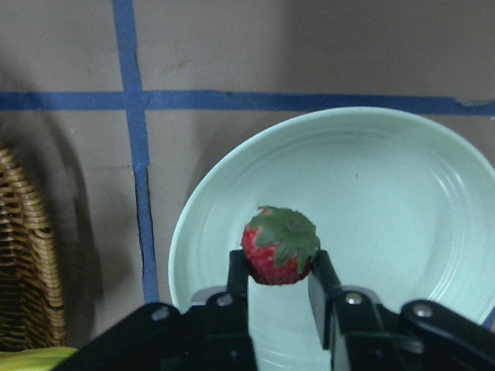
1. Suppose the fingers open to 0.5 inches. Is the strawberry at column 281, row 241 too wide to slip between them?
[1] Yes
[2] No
1
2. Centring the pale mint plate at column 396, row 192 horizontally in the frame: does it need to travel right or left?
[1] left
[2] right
1
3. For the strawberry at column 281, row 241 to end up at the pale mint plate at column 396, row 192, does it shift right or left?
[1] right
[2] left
1
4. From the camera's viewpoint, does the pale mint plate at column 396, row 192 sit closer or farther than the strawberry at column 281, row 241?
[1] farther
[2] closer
1
